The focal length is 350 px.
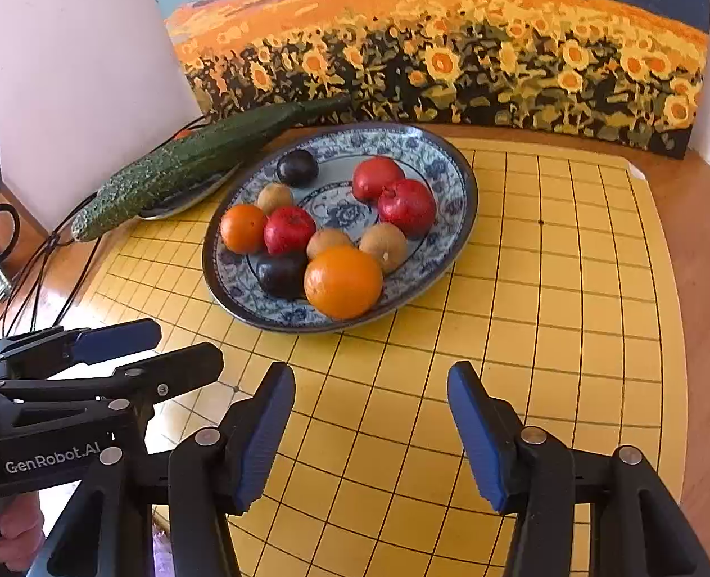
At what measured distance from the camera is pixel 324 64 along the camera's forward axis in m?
0.25

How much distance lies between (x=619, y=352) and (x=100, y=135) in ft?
1.88

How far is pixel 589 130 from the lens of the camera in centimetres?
20.6

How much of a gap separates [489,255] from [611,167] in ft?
0.42

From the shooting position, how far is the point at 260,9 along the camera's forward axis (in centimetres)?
21.8

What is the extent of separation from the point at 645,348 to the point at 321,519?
17.1 centimetres

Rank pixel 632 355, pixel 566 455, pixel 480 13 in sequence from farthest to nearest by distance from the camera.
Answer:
pixel 480 13 → pixel 632 355 → pixel 566 455

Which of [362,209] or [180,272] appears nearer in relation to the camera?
[362,209]

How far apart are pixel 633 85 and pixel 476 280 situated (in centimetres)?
20.2

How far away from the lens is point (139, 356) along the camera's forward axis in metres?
0.20

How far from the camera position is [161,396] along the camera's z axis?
0.11m

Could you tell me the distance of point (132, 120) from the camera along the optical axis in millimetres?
352

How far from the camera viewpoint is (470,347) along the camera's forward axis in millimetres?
152

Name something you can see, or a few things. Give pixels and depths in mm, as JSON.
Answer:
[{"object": "yellow grid board", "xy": [551, 296], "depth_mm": 153}]

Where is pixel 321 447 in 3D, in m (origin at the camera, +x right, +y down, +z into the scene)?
(-0.016, 0.072, 0.145)

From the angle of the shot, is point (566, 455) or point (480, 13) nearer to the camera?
point (566, 455)

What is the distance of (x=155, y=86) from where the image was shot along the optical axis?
13.17 inches

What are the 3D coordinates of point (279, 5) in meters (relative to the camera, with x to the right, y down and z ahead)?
(-0.067, -0.234, 0.212)
